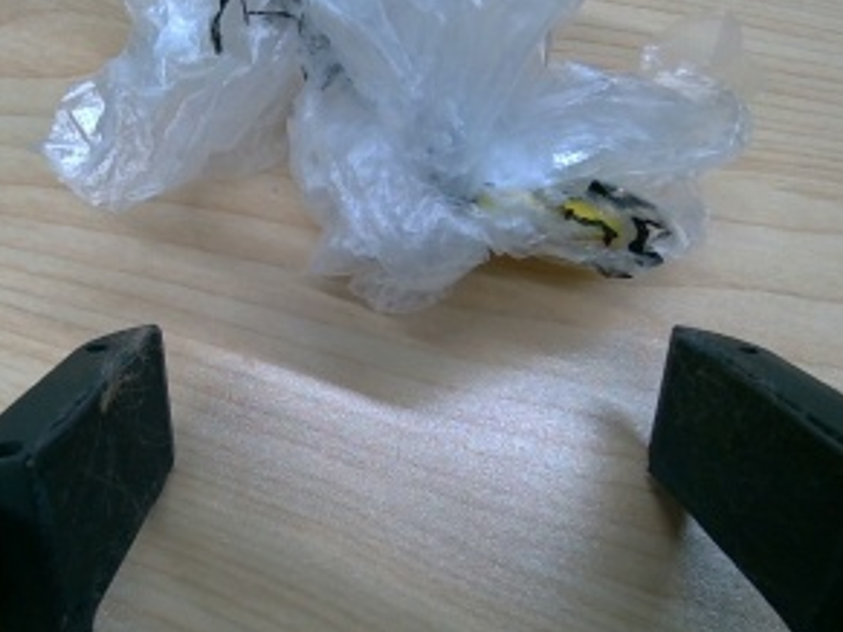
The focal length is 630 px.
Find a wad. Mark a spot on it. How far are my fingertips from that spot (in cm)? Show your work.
Where the fingertips would meet: pixel (410, 378), depth: about 11.2 cm
Wad: pixel (430, 137), depth: about 9.2 cm
Ahead = object depth - fingertip depth = 9.2 - 11.2 = -2.0 cm
Right of the fingertips: about 0.1 cm
Down from the fingertips: about -3.6 cm
Straight-line distance = sqrt(ahead^2 + right^2 + down^2) = sqrt((-2.0)^2 + 0.1^2 + (-3.6)^2) = 4.1 cm
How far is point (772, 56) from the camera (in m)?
0.145
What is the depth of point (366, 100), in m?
0.094
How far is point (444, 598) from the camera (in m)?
0.092
